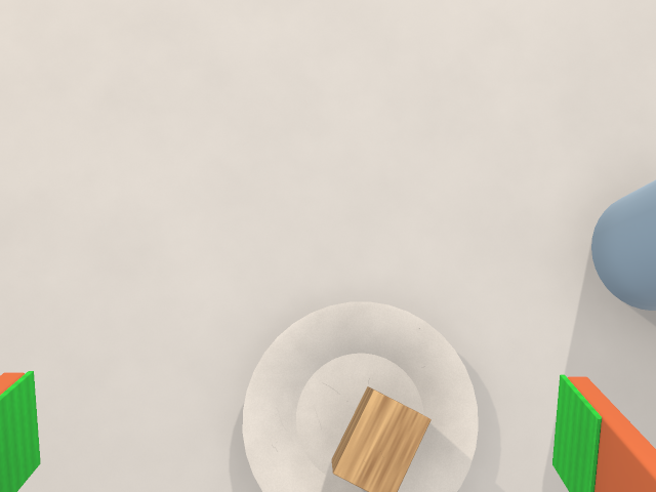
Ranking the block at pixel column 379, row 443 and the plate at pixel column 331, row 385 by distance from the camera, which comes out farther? The plate
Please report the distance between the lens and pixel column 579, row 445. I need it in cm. Approx. 10.5 cm
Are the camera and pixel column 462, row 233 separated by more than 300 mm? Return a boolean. True
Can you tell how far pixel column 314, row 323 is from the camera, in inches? Approx. 16.7 in
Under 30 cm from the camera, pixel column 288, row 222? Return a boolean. False
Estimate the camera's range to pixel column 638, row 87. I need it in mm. Approx. 466 mm
